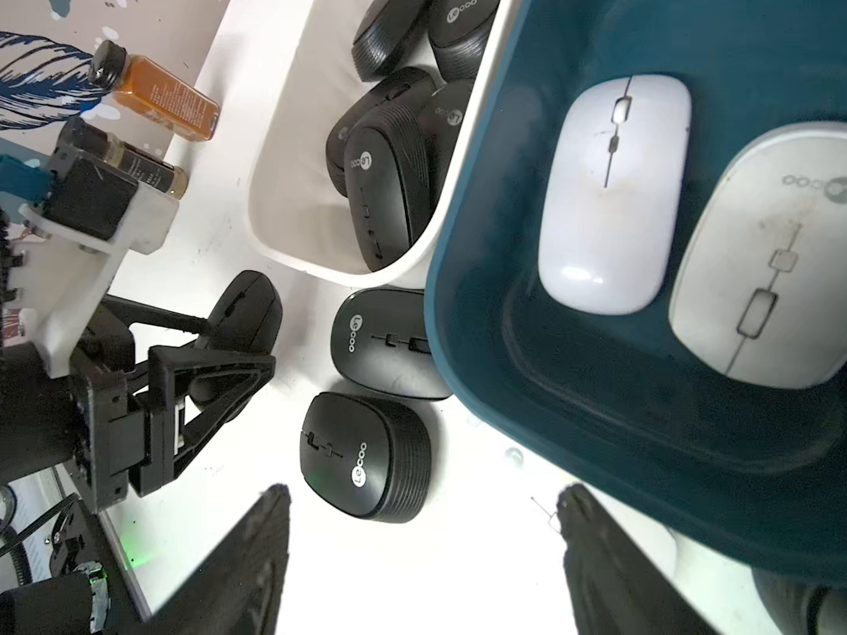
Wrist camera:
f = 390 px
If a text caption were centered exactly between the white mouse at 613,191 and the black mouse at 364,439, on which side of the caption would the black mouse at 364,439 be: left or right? left
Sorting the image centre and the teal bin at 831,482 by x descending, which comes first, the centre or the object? the object
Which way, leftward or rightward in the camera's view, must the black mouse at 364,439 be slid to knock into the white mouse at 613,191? rightward
